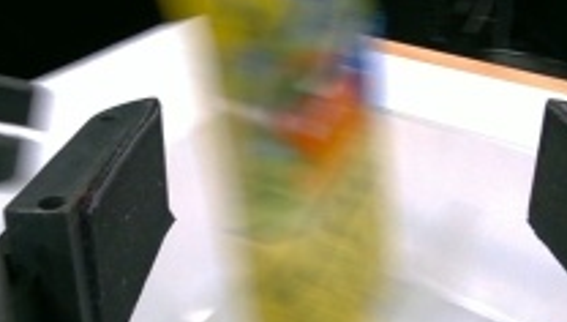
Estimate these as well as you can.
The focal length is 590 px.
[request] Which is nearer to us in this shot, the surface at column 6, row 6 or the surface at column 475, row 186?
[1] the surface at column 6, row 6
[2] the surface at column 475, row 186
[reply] [2]
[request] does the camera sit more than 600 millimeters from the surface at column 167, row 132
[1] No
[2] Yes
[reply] [1]
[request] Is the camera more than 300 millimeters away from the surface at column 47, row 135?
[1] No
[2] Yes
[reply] [2]
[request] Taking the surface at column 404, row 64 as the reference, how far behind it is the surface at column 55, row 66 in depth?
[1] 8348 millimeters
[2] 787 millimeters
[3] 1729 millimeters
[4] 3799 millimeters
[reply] [2]
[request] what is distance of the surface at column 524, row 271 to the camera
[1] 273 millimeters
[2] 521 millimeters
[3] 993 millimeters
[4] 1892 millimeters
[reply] [1]
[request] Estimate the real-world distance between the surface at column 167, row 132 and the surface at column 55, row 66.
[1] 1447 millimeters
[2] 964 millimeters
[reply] [2]
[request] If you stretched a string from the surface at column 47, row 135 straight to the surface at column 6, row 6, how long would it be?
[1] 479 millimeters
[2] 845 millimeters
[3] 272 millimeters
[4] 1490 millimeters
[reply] [2]
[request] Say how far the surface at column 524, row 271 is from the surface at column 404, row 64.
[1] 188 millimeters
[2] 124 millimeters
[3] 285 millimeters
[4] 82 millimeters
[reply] [3]
